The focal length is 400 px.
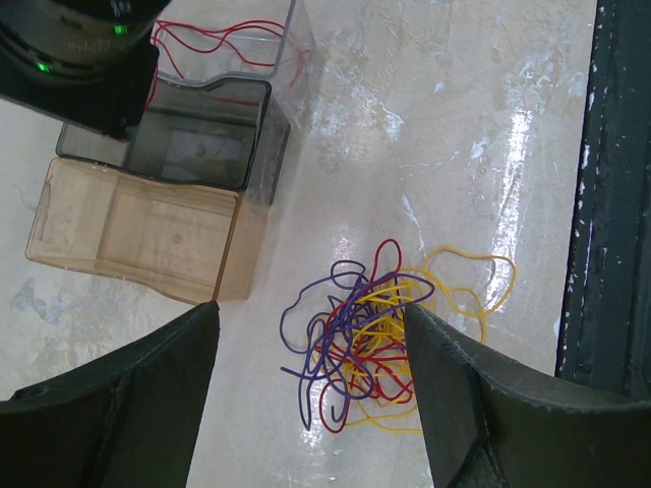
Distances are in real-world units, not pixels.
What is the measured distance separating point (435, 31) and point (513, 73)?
0.07 meters

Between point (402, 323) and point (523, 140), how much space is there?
0.17 m

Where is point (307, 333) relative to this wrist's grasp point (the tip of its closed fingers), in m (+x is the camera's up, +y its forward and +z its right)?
(-0.044, 0.165, -0.011)

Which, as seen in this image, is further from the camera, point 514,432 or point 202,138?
point 202,138

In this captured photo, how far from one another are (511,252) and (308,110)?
198 mm

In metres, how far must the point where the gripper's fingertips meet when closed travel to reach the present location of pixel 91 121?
0.17

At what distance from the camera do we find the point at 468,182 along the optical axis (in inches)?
11.95

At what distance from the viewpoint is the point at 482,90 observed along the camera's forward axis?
30.9 cm

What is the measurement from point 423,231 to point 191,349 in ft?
0.73

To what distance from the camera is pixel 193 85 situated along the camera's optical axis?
1.010ft

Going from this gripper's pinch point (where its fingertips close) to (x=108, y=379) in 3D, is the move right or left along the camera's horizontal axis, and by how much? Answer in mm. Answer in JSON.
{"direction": "left", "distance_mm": 37}

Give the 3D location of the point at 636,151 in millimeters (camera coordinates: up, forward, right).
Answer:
(68, 280, 217)

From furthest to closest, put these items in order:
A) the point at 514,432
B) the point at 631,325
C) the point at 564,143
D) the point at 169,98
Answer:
the point at 169,98 > the point at 564,143 > the point at 631,325 > the point at 514,432

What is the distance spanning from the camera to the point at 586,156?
28.8cm

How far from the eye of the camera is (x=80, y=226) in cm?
33.2

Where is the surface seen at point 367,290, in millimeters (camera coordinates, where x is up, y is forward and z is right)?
(-30, 277, 25)

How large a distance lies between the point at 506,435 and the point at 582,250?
264 mm

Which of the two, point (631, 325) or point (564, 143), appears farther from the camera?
point (564, 143)

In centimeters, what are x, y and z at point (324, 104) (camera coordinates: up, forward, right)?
(12.0, 33.3, -0.6)

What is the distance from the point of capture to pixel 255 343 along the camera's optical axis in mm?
320

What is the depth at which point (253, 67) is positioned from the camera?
0.35m

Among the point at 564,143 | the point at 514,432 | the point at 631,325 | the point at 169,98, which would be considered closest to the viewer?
the point at 514,432

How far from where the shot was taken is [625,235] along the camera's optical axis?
276 millimetres

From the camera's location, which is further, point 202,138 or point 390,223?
point 202,138

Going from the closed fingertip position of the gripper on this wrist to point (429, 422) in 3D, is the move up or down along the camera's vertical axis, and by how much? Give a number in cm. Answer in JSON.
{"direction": "down", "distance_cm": 2.6}

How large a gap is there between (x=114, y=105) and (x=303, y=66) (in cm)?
16.8

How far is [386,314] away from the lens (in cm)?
27.7
